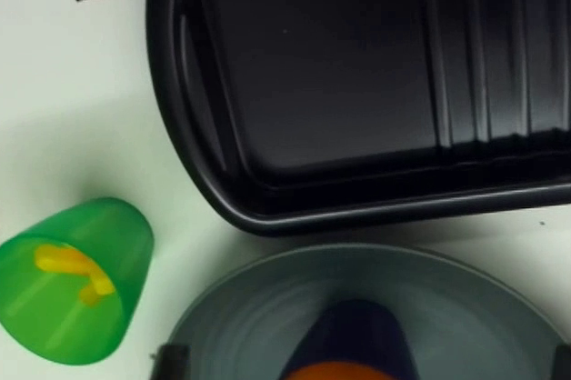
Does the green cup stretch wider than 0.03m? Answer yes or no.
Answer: Yes
